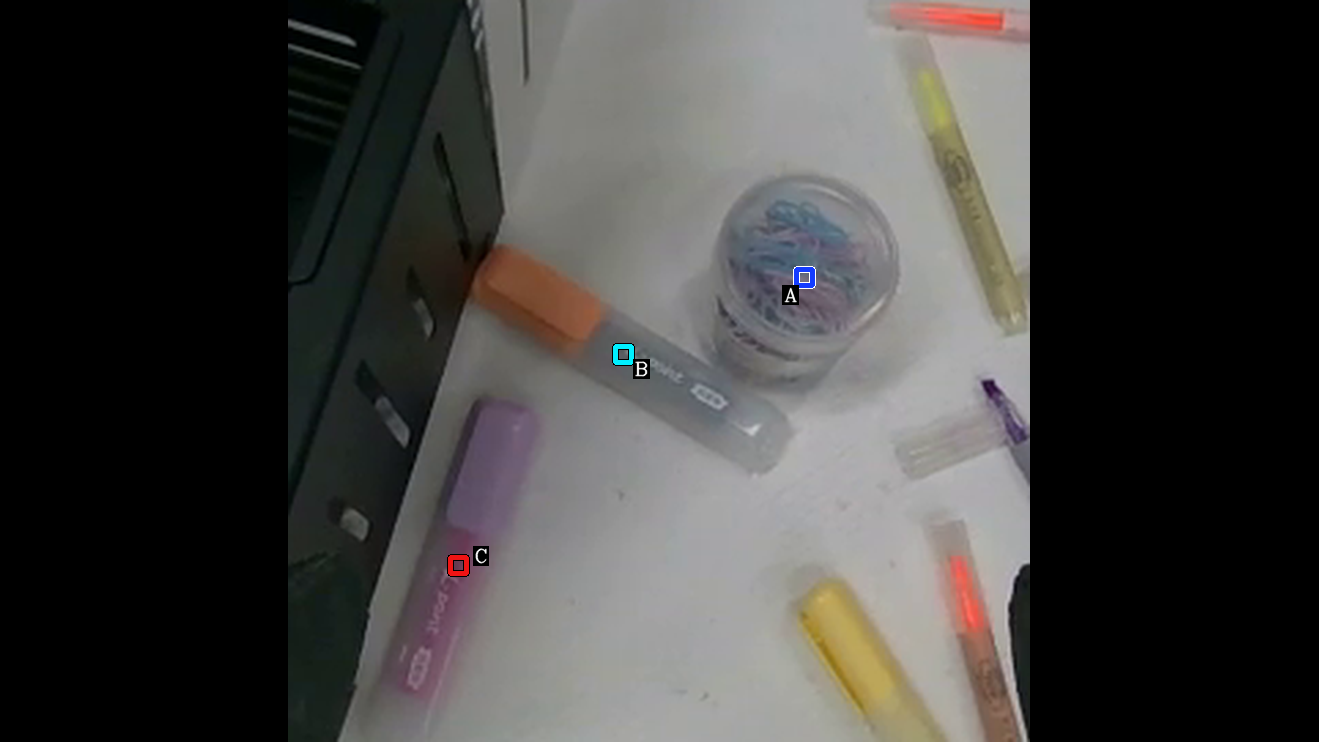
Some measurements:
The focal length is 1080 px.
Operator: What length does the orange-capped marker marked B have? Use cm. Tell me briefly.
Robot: around 11.9 centimetres
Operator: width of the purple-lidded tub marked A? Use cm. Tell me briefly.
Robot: 5.8 centimetres
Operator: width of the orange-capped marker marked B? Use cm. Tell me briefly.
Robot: The orange-capped marker marked B: about 2.3 centimetres.
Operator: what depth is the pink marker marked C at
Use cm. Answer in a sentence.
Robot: The depth is 34.0 centimetres.
